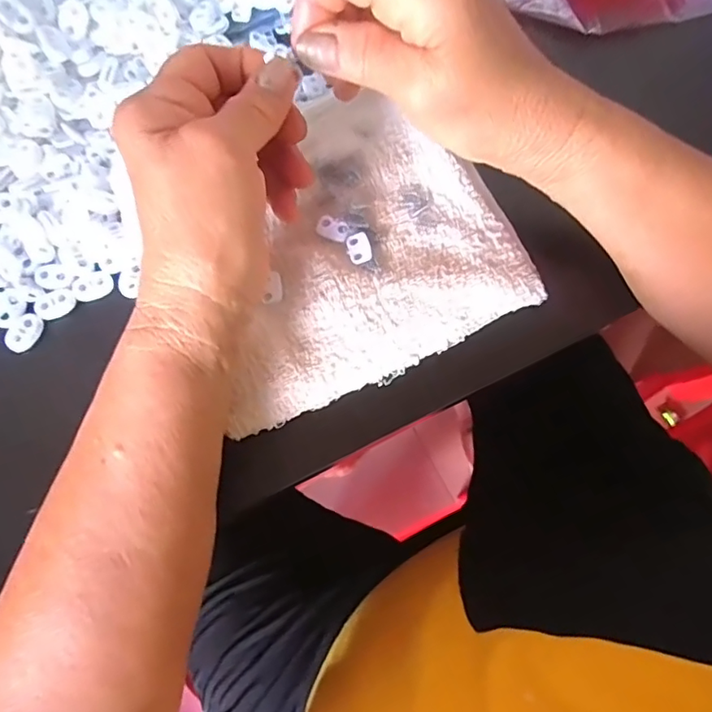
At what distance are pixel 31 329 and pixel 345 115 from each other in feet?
0.730

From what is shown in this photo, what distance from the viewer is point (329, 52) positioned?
0.778ft

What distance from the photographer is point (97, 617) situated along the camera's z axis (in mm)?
209

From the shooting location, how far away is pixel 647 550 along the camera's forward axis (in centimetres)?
39.0

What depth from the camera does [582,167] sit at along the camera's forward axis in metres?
0.239

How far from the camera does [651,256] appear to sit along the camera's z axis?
10.21 inches

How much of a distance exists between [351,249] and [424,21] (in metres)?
0.119

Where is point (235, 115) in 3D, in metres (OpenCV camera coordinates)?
(-0.051, -0.101, 0.225)

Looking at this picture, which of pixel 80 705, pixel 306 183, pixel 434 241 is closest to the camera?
pixel 80 705

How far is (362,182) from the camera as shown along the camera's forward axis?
1.027 ft

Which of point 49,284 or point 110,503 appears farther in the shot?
point 49,284

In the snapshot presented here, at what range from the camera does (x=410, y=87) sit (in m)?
0.217

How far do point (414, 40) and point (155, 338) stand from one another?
157 millimetres

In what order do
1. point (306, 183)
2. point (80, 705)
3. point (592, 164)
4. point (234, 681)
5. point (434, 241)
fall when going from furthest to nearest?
point (234, 681), point (434, 241), point (306, 183), point (592, 164), point (80, 705)

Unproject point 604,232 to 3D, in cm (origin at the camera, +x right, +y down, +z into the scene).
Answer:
(12.2, -6.1, 26.3)

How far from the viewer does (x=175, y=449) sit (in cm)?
22.2

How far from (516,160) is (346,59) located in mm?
87

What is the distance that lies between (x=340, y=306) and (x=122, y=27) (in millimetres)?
224

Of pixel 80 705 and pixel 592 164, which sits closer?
pixel 80 705

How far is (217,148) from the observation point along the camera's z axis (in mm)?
207

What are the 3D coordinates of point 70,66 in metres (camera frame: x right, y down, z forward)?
(-0.172, -0.175, 0.323)

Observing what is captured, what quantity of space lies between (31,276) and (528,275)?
28.3cm

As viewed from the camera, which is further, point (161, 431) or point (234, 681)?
point (234, 681)
